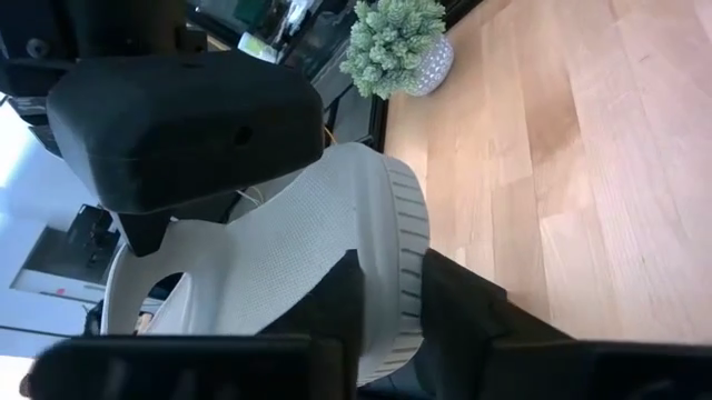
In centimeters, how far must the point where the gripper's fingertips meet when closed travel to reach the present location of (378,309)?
2.1

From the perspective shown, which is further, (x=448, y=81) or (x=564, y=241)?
(x=448, y=81)

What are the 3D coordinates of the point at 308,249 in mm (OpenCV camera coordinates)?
(-21, 19, 154)

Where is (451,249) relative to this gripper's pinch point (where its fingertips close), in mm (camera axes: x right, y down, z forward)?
(91, 31, 285)

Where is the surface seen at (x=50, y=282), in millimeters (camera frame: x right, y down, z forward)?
(-2751, 702, 3180)

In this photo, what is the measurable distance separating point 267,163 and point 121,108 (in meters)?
0.03

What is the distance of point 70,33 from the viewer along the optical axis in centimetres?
11.4

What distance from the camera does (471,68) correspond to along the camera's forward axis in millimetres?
490

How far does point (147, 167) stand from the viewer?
0.07m

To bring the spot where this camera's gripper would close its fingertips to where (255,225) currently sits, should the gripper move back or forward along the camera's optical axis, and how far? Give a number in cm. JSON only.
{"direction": "forward", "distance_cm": 8.0}

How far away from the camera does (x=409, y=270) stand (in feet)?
0.32

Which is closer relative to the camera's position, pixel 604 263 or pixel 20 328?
pixel 604 263

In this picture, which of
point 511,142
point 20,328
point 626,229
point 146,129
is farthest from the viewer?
point 20,328

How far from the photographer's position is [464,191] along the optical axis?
41.3 centimetres

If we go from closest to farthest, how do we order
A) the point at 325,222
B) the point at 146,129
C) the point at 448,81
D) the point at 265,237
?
the point at 146,129 < the point at 325,222 < the point at 265,237 < the point at 448,81

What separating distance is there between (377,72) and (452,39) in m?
0.16

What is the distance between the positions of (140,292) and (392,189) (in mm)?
146

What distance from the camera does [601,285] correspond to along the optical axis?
0.26m

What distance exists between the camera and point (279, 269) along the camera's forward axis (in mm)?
171

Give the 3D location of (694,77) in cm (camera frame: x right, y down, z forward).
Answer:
(24.6, -9.3, 26.1)

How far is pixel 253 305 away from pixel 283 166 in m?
0.11

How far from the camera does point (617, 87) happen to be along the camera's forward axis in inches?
12.05

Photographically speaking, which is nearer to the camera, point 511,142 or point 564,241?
point 564,241

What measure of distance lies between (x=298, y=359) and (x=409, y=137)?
1.769 ft

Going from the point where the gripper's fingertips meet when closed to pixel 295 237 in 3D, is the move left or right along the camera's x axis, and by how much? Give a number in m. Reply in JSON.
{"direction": "left", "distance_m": 0.039}

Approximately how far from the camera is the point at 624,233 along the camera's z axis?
0.26 m

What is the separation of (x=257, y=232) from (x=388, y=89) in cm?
38.0
